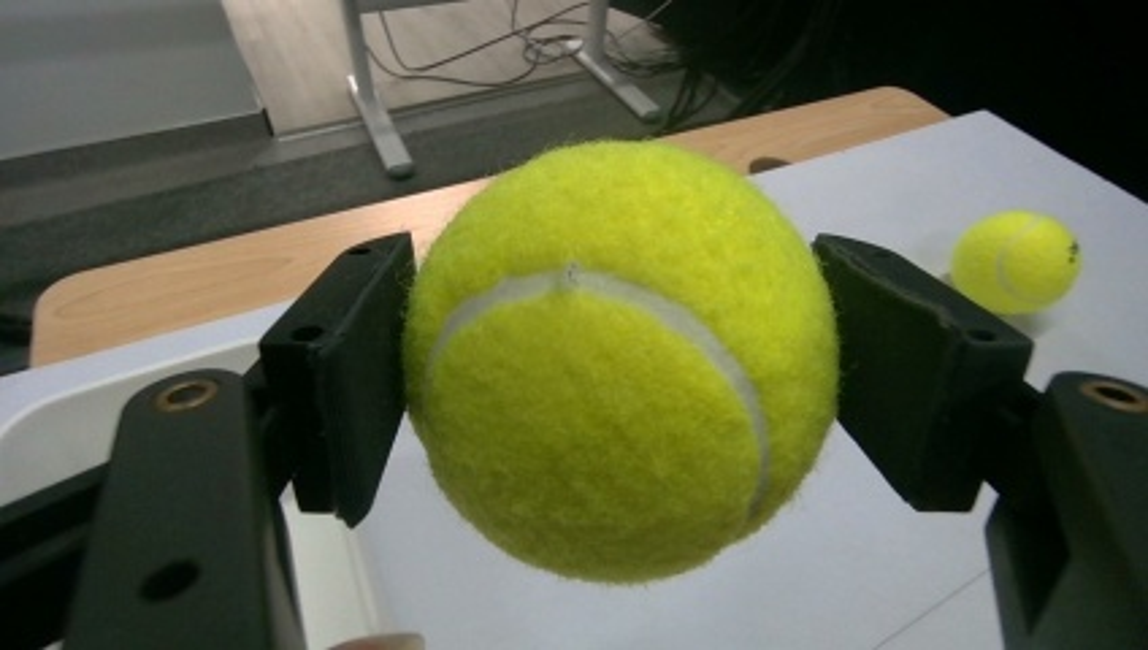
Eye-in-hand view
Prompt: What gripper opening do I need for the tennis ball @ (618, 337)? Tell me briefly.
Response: The tennis ball @ (618, 337): about 6.7 cm.

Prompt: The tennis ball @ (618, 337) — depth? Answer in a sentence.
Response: The depth is 7.4 cm.

